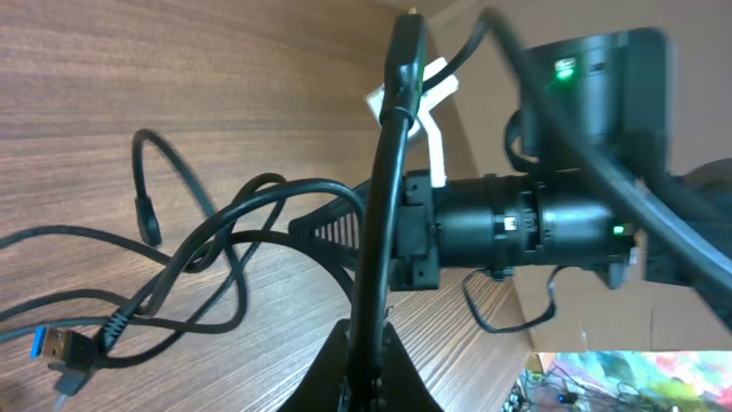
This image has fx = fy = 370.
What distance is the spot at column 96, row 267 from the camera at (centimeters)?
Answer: The spot at column 96, row 267 is at a depth of 28.8 cm.
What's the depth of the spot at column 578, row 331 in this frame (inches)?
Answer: From the viewpoint of this photo, the spot at column 578, row 331 is 29.9 in away.
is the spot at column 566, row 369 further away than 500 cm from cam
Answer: no
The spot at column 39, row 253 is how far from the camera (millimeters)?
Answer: The spot at column 39, row 253 sits 266 mm from the camera.
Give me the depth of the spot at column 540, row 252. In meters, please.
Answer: The estimated depth of the spot at column 540, row 252 from the camera is 0.207 m.
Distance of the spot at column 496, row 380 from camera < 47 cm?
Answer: no
